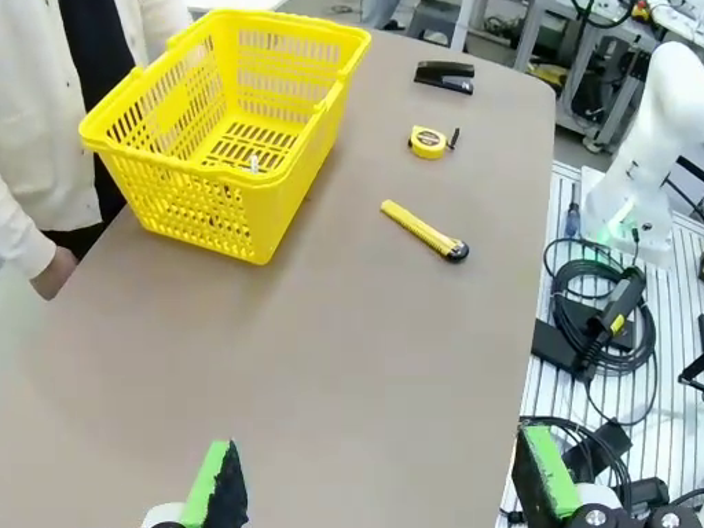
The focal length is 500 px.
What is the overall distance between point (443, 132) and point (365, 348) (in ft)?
1.477

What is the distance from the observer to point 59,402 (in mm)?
492

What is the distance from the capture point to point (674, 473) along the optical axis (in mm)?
640

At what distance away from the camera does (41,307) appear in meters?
1.543

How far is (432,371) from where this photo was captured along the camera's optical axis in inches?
22.33

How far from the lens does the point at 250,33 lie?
2.298ft

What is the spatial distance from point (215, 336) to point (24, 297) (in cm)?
144.2

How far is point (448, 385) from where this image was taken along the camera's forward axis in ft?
1.830

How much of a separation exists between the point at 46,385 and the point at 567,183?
41.17 inches

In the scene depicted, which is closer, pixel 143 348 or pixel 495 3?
pixel 143 348

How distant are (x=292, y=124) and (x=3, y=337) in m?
1.401

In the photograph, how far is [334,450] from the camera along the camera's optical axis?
500mm

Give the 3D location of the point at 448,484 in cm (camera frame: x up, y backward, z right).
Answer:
(-23.3, -48.5, 10.3)

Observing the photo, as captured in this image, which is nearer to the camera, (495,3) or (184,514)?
(184,514)

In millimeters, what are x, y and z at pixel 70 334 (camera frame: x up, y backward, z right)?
(-83, -544, -348)

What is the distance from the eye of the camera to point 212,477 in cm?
12.3

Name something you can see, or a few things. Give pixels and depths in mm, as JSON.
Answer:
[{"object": "basket", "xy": [219, 138], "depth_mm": 774}]
